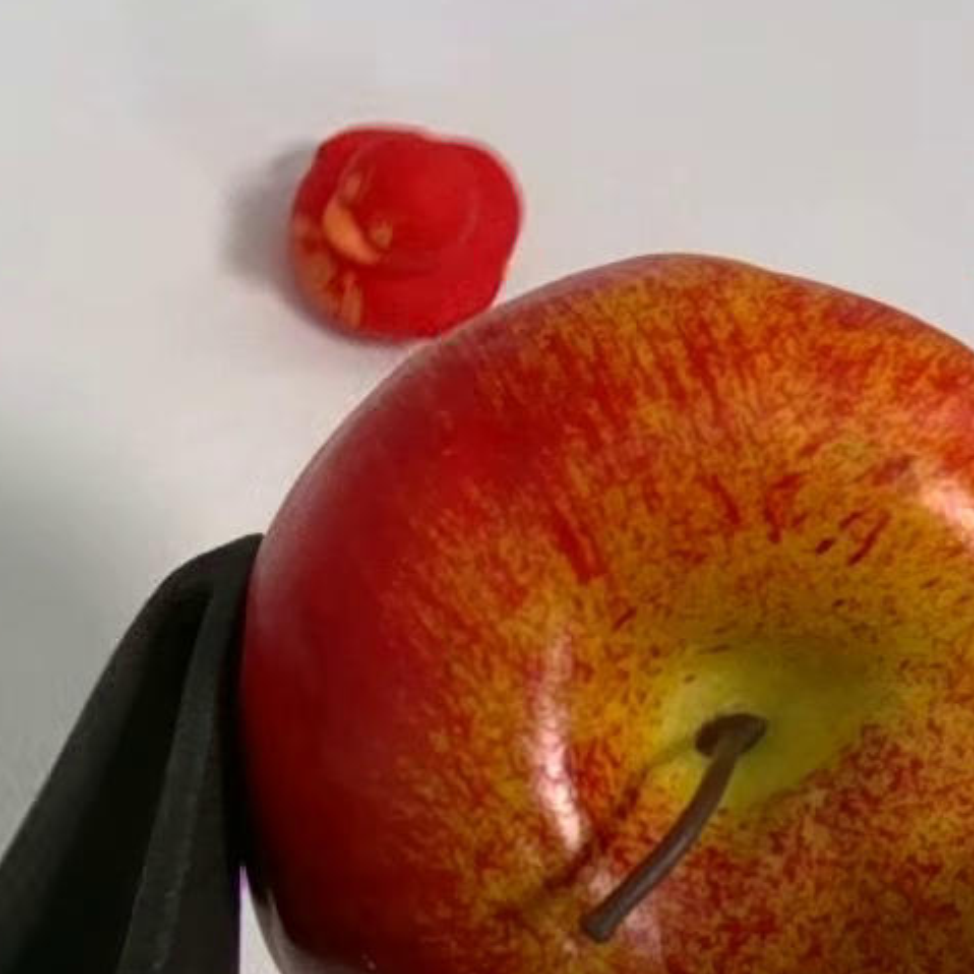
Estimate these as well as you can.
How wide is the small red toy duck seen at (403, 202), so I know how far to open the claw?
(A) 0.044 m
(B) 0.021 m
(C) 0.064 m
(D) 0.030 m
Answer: A
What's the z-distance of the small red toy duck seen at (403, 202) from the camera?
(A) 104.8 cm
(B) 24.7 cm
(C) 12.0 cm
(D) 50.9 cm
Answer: B
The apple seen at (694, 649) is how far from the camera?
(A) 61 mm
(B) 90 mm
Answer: B
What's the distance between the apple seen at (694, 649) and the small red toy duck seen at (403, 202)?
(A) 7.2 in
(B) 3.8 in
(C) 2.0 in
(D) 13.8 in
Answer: A
